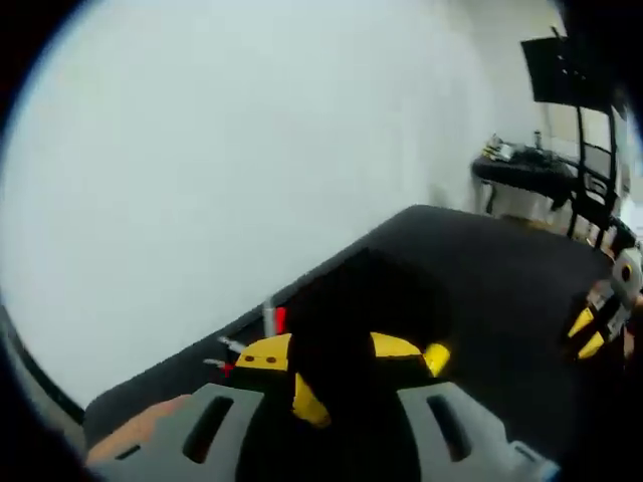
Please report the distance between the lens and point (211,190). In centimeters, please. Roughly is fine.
30

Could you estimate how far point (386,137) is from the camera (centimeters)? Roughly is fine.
49

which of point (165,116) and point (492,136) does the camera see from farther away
point (492,136)

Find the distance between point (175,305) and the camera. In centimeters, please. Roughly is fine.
30

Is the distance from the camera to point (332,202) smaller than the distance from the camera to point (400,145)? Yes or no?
yes

